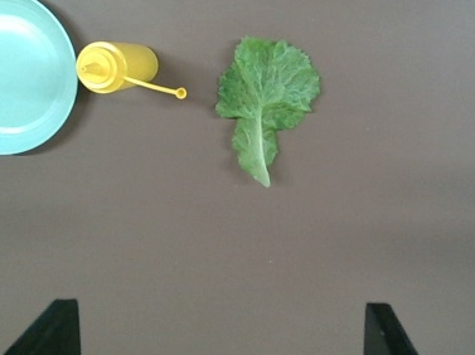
Operator: Pulling a string tight with the yellow squeeze bottle near (x=108, y=66) as the anchor and the leaf as the far end, which way does it stretch in the image, right or left?
Robot: right
Operator: To push the yellow squeeze bottle near (x=108, y=66) off the nearer of the photo's left and right edges, which side of it do I poke, left or right?
Robot: right
